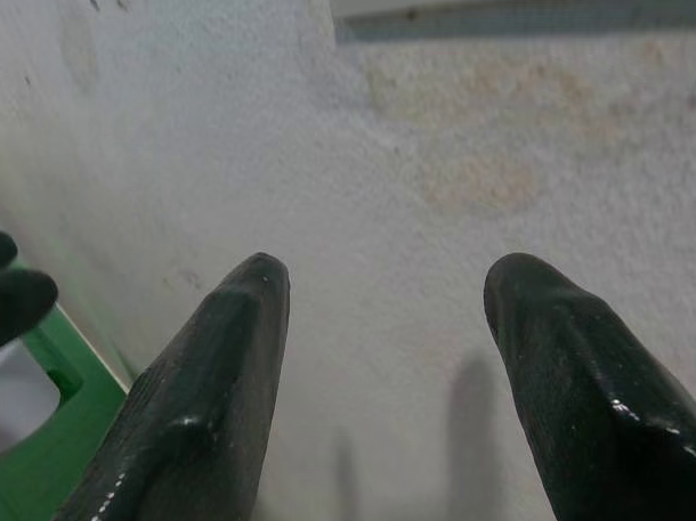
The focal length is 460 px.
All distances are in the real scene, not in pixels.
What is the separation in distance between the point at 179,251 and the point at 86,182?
0.543 feet

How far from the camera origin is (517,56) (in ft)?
0.323

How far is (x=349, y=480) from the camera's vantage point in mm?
277

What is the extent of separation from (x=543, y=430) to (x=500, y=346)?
28 millimetres

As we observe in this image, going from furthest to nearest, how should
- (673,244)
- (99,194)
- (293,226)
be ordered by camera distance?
(99,194) → (293,226) → (673,244)

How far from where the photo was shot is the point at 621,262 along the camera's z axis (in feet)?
0.336

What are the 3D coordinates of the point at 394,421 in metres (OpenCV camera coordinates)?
(0.020, 0.071, 0.205)

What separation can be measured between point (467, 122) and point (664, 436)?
0.082 meters

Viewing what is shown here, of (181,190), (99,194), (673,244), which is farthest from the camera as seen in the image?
(99,194)

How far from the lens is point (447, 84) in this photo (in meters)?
0.113

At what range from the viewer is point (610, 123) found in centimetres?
9.3

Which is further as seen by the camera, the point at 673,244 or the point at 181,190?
the point at 181,190

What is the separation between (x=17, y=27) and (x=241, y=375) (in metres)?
0.408

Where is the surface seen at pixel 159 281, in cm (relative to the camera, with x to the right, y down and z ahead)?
(-15.5, 1.7, 38.1)

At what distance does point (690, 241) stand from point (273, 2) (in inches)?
5.08

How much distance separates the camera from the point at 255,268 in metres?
0.090

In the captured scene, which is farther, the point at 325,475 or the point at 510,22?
the point at 325,475

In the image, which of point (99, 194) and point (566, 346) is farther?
point (99, 194)

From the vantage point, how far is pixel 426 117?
0.122 m

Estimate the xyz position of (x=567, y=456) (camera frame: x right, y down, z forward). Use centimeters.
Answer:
(3.1, 2.8, 6.6)

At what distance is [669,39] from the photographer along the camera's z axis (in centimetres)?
8.0

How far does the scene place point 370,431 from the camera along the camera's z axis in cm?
22.7

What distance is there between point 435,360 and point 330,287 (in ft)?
0.176
